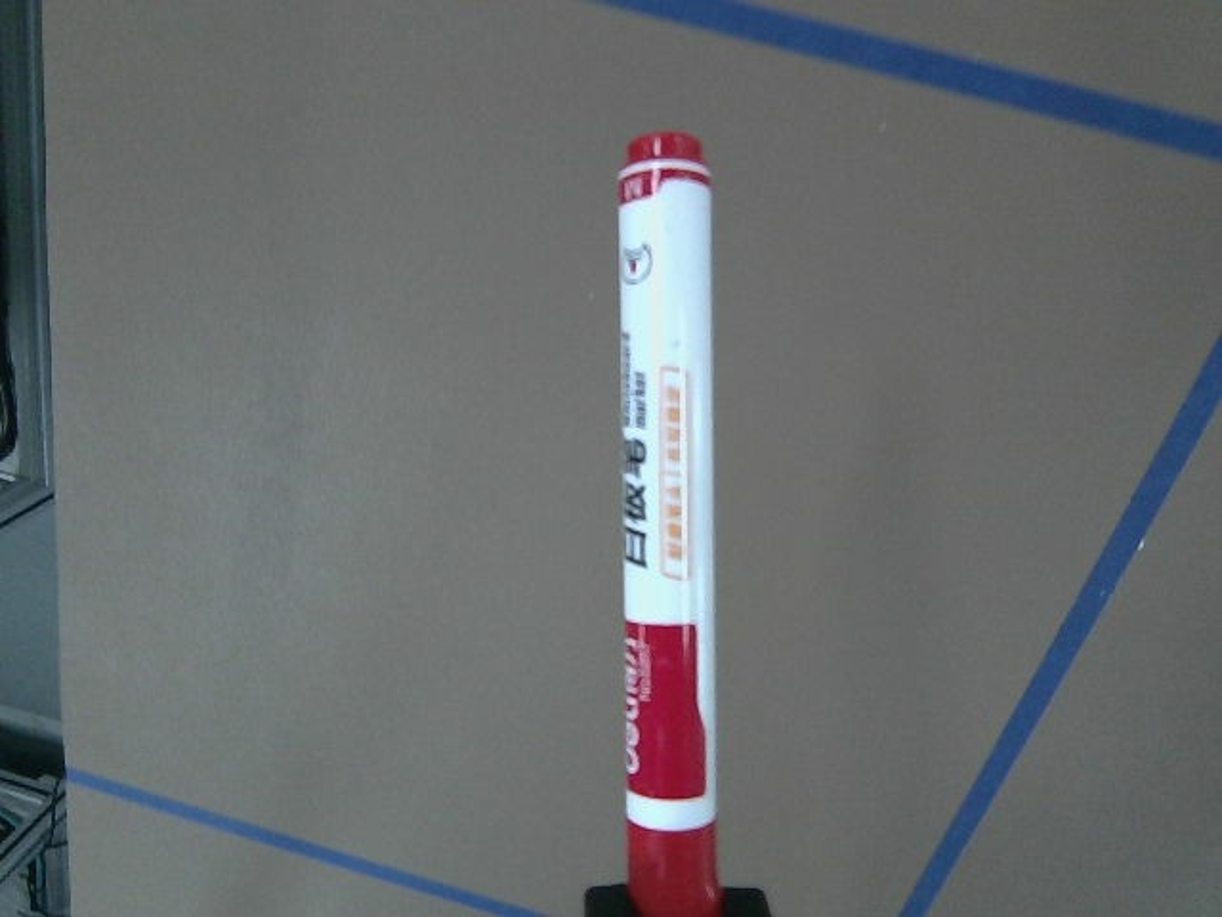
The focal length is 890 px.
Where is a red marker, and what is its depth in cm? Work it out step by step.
Position in the image: (663, 180)
Endpoints: (624, 525), (712, 524)
Apparent size = sqrt((712 - 624)**2 + (525 - 524)**2) = 88 px
True size ~ 1.3 cm
Distance from the camera = focal length * true size / apparent size = 890 * 1.3 / 88 = 13.1 cm
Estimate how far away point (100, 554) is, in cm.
39.5
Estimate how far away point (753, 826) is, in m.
0.376
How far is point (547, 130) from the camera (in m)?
0.297
